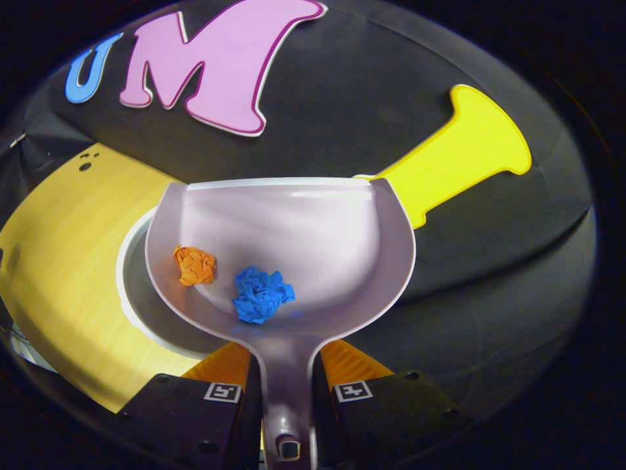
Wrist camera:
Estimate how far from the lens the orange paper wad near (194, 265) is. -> That's 14.7 centimetres.
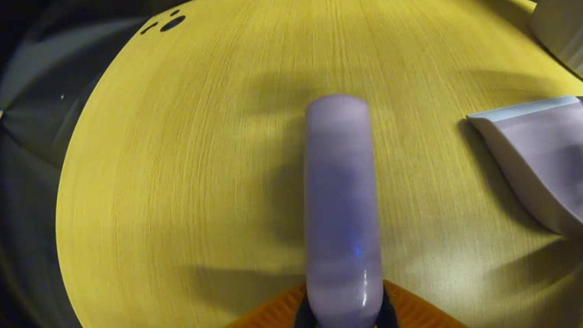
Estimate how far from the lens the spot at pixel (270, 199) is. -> That's 18.2 centimetres.
